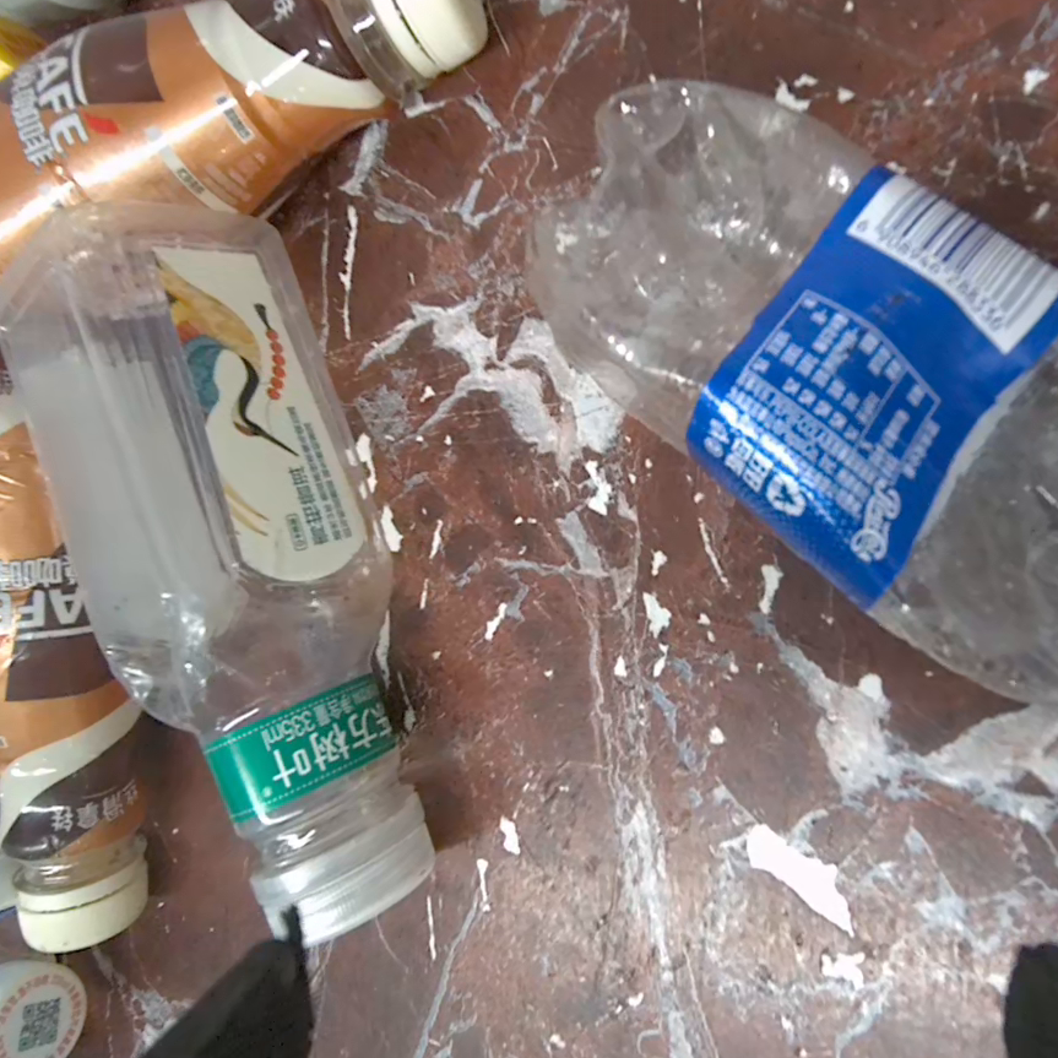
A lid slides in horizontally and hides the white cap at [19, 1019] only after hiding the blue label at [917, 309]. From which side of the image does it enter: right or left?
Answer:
right
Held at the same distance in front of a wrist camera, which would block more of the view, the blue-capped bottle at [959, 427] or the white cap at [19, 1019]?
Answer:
the blue-capped bottle
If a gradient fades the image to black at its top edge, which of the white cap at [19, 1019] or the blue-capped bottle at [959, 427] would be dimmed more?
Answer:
the blue-capped bottle
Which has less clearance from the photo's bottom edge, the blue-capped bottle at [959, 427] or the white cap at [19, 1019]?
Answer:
the white cap
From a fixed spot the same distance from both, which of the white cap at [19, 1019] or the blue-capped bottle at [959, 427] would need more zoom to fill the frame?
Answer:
the white cap
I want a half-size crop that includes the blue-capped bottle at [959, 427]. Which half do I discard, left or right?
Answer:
left
